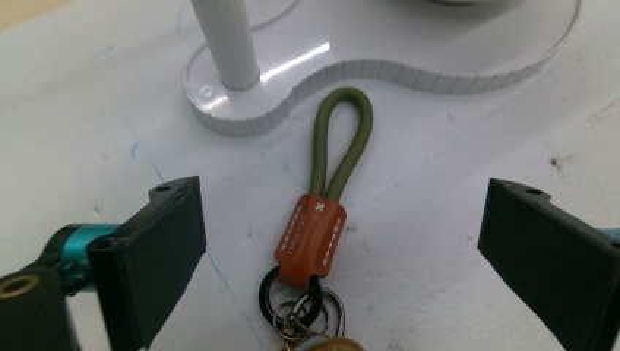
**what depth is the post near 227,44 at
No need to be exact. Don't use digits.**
One hundred thirty-five millimetres

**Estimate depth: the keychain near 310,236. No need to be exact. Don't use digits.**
One hundred thirty-seven millimetres

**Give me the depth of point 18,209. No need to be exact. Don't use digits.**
One hundred fifty-two millimetres

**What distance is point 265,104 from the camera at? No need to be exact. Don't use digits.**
One hundred sixty millimetres

